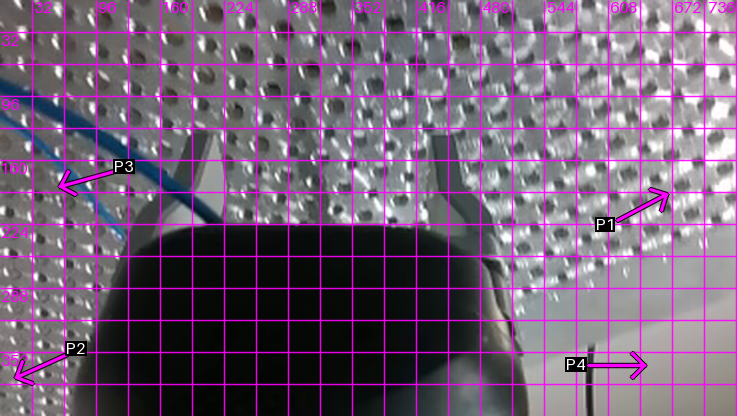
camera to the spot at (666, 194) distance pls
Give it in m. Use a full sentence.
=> The spot at (666, 194) appears at a camera distance of 0.29 meters.
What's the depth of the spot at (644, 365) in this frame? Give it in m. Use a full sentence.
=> The spot at (644, 365) sits 0.39 meters from the camera.
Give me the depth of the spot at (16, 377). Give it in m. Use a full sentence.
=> In this image, the depth of the spot at (16, 377) is roughly 0.38 meters.
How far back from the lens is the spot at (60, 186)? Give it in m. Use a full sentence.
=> The spot at (60, 186) lies at roughly 0.29 meters from the camera.
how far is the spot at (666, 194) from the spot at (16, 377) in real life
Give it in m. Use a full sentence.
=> The spot at (16, 377) and the spot at (666, 194) are 0.39 meters apart.
